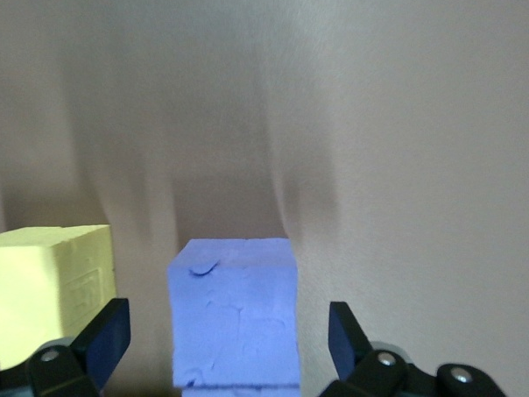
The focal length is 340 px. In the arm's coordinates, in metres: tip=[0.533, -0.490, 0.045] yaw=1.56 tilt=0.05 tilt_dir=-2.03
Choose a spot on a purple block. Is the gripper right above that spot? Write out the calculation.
Purple block: pixel (232, 287)
Going straight down, the gripper lands at: (230, 318)
Offset right in the picture ≈ 0.004 m
Offset up in the picture ≈ 0.023 m
Picture right, in the arm's axes = (cos(yaw), sin(yaw)) = (cos(1.56), sin(1.56)) = (0.011, 1.000)
Picture up, in the arm's axes = (-sin(yaw), cos(yaw)) = (-1.000, 0.011)
Move = offset right · picture right + offset up · picture up = 0.004 · (0.011, 1.000) + 0.023 · (-1.000, 0.011) = (-0.023, 0.004) m
Goal = tip + move = (0.533, -0.490) + (-0.023, 0.004) = (0.510, -0.486) m
Distance to move = √((-0.023)² + 0.004²) = 0.023 m
Lined up (within 0.02 m)? 0.023 ≥ 0.02, so no
